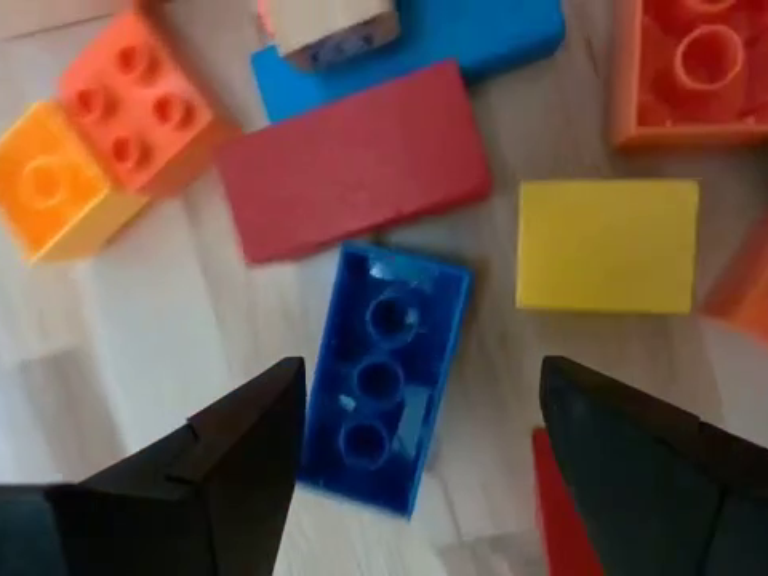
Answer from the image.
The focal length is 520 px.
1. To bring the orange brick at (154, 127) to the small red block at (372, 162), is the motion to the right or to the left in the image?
right
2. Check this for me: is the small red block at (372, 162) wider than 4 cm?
Nope
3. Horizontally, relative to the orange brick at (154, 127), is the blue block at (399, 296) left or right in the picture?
right
